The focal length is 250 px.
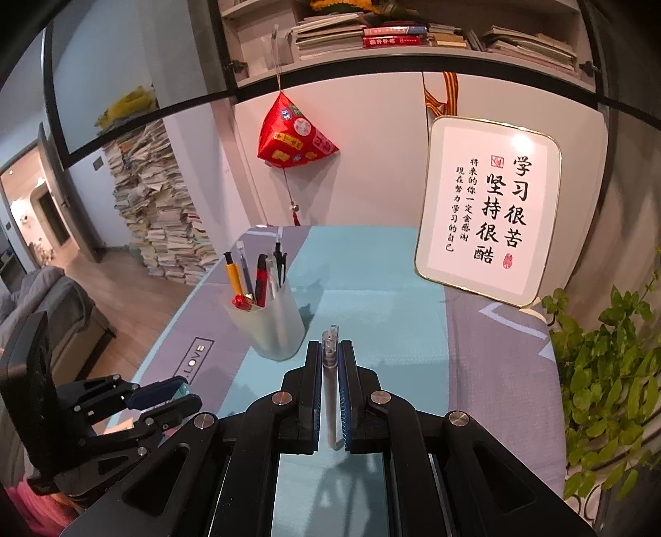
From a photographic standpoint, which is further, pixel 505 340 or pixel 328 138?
pixel 328 138

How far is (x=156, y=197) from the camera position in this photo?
0.99 meters

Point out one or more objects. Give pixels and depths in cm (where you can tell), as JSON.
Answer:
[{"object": "green plant", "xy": [607, 372]}, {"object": "pen cup", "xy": [273, 322], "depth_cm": 26.0}, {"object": "white pen", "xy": [329, 393]}]

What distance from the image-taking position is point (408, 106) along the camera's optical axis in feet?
1.53

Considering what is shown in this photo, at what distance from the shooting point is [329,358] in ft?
0.39

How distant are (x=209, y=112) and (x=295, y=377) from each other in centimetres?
74.8

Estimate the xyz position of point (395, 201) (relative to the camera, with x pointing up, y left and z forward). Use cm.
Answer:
(22.0, -18.3, 65.6)

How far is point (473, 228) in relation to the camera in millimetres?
301

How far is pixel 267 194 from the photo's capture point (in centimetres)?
76.8

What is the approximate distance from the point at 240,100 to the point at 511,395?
0.89 m

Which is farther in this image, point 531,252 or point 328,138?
point 328,138

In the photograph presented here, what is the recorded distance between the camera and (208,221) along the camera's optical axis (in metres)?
0.84

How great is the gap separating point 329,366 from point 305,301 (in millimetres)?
258

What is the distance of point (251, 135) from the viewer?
630 millimetres

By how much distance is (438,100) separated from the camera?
0.43 metres

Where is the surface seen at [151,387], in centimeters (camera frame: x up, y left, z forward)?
(-8.7, 14.6, 15.9)

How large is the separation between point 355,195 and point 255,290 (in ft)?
1.61

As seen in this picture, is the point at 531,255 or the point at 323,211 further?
the point at 323,211
